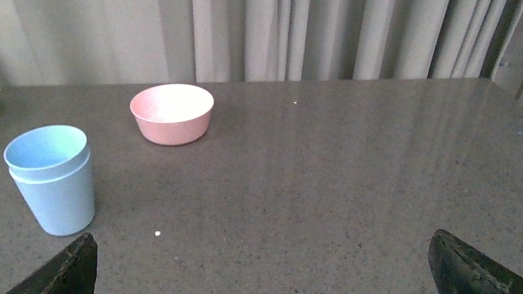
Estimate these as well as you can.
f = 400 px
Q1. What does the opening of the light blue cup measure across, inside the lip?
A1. approximately 6.9 centimetres

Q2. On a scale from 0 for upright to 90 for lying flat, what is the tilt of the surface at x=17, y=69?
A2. approximately 5°

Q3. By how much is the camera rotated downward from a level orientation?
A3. approximately 33°

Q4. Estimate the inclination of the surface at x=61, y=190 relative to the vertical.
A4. approximately 7°

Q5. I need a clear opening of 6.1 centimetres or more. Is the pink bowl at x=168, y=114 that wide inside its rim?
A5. yep

